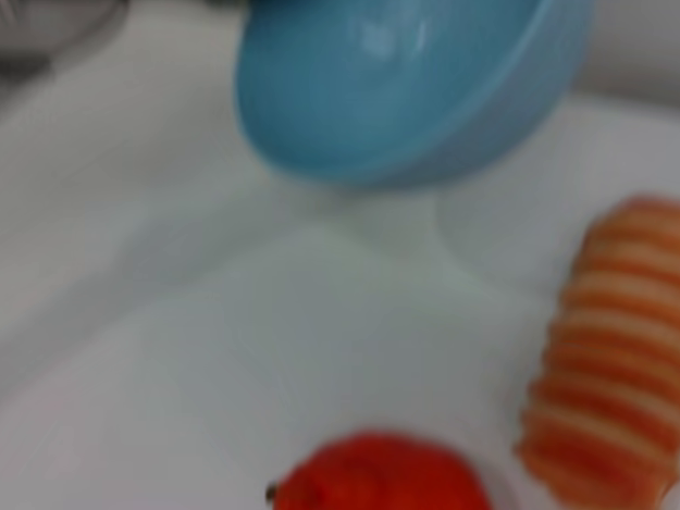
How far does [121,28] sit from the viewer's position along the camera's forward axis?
28.01 inches

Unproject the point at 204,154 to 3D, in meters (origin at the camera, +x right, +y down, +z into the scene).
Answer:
(-0.103, -0.076, 0.503)

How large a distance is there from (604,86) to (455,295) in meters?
0.19

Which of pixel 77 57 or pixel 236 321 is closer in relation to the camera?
pixel 236 321

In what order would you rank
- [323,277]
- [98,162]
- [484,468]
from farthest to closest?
[98,162]
[323,277]
[484,468]

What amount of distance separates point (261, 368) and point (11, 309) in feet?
0.72

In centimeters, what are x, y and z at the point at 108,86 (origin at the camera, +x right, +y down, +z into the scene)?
(-22.0, -16.0, 63.4)

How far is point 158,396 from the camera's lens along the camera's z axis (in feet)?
1.19

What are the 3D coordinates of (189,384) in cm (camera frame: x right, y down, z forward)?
(-8.2, 7.1, 36.1)

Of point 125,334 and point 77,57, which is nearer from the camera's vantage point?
point 125,334

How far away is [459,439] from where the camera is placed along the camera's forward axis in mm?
288

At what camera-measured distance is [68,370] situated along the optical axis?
0.40 meters

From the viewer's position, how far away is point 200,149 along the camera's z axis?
508 mm

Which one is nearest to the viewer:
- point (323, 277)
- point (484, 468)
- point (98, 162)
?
point (484, 468)

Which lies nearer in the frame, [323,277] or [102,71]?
[323,277]

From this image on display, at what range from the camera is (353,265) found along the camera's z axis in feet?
1.23

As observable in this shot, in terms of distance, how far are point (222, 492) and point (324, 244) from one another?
151 mm

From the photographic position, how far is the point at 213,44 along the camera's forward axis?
24.31 inches

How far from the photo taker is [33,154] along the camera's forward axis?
0.60 metres

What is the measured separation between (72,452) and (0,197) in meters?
0.30

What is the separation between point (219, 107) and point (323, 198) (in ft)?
0.56

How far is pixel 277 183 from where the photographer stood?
44.7 cm

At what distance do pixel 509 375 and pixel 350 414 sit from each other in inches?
2.99
